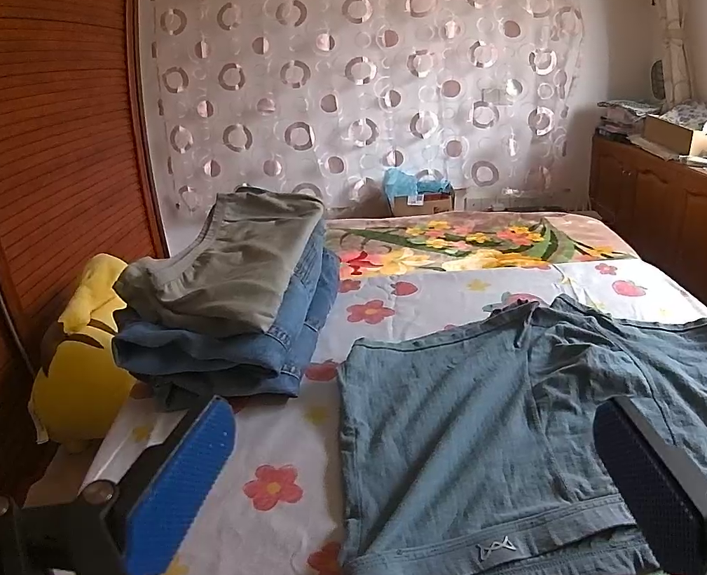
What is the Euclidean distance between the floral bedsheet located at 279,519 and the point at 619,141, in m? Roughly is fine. Approx. 2.3 meters
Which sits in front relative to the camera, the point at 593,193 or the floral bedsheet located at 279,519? The floral bedsheet located at 279,519
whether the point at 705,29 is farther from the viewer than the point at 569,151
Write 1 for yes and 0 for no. 0
